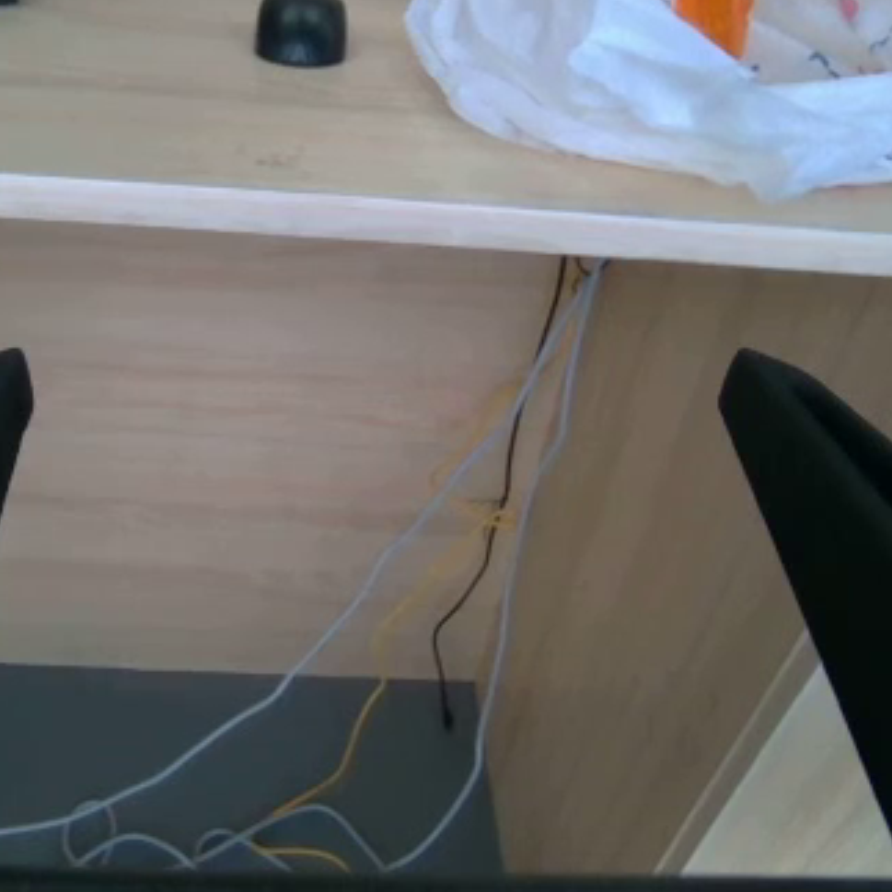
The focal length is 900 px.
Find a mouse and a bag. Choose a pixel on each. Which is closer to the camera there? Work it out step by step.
Mouse: pixel (302, 20), depth ≈ 48.8 cm
Bag: pixel (573, 67), depth ≈ 34.2 cm
Comparison: 34.2 < 48.8
Closer: bag
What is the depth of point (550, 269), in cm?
88.4
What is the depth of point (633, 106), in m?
0.351
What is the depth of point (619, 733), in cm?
79.6
